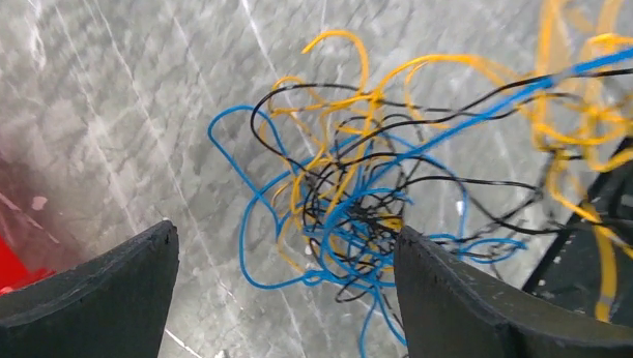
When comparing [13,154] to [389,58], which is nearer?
[13,154]

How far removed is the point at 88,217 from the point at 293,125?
0.120m

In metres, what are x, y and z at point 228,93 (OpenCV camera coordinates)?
(-0.049, -0.047, 0.247)

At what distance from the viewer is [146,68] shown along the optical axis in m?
0.234

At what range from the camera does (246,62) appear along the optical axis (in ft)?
0.825

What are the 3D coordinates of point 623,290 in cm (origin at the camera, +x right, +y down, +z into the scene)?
(22.6, 8.2, 33.3)

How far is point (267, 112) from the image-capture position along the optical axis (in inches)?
10.01

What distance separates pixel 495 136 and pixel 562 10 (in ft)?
0.371

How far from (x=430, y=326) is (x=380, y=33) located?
21.5 centimetres

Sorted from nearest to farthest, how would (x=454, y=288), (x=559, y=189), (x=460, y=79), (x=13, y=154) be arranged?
(x=454, y=288)
(x=13, y=154)
(x=460, y=79)
(x=559, y=189)

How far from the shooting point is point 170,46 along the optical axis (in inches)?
9.38

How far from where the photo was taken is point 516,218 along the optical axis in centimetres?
30.8

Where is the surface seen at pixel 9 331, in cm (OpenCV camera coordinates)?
(-4.4, 2.2, 6.2)

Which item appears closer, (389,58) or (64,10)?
(64,10)

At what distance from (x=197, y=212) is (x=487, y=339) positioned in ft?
0.622

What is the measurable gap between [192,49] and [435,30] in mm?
156

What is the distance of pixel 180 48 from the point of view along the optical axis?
24.0cm

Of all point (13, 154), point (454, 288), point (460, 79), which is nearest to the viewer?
point (454, 288)

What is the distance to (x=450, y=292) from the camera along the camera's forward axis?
93 mm

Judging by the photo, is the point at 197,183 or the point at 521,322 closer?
the point at 521,322

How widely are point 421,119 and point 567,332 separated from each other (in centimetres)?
23.2

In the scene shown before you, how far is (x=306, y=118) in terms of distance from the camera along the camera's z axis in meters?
0.262

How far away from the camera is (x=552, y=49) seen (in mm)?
325
